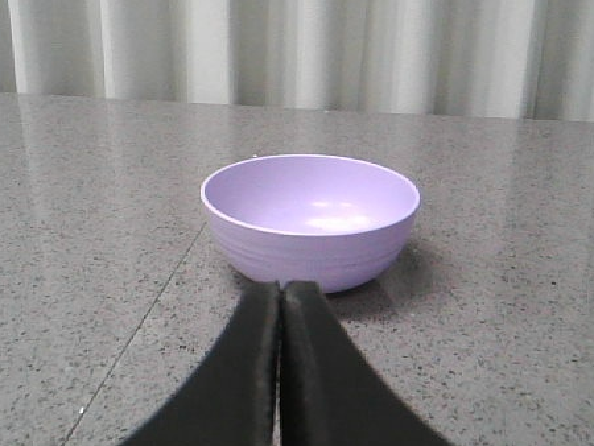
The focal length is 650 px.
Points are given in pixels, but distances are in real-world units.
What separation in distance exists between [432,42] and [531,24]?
11.3cm

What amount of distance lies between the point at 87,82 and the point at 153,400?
0.682 metres

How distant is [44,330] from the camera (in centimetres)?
35.9

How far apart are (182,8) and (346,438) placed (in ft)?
2.702

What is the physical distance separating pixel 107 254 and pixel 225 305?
4.23 inches

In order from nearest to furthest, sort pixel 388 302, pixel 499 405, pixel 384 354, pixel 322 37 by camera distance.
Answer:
1. pixel 499 405
2. pixel 384 354
3. pixel 388 302
4. pixel 322 37

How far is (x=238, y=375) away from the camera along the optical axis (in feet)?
0.281

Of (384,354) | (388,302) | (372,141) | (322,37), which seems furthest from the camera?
(322,37)

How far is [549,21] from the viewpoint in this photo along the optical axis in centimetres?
78.4

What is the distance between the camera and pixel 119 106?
81.0 centimetres

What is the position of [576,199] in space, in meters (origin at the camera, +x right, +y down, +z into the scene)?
(0.233, -0.020, 0.554)

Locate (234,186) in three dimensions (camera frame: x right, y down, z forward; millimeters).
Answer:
(-42, -24, 435)

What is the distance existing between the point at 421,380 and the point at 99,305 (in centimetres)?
18.5

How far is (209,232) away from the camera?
18.72 inches

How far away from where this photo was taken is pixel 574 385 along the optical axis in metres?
0.328

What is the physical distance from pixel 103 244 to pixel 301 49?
44.5cm

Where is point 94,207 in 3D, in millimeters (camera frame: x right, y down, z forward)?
(-160, -12, 514)

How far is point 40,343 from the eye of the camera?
0.348 metres

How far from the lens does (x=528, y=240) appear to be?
47.6 cm

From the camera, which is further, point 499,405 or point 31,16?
point 31,16

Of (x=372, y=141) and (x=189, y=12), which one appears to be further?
(x=189, y=12)

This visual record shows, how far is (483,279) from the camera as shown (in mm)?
423

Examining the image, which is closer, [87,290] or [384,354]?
[384,354]
